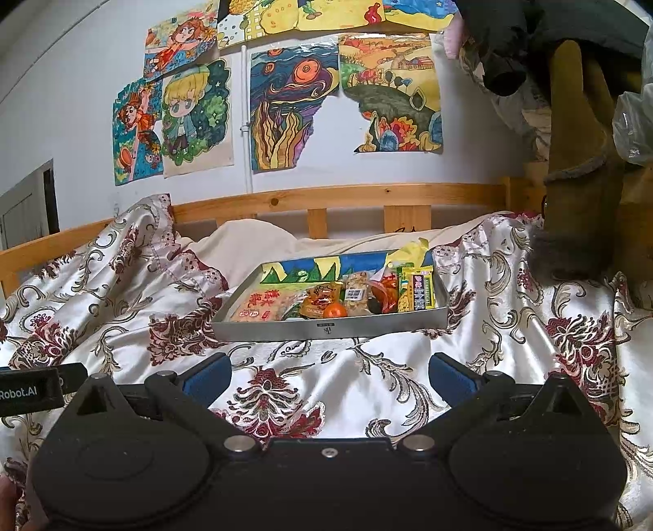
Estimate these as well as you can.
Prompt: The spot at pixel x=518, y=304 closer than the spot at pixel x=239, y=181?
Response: Yes.

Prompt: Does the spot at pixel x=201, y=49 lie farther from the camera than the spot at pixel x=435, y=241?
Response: Yes.

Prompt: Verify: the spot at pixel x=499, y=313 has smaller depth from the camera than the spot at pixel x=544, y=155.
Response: Yes.

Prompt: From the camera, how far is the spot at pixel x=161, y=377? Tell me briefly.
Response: Around 0.081 metres.

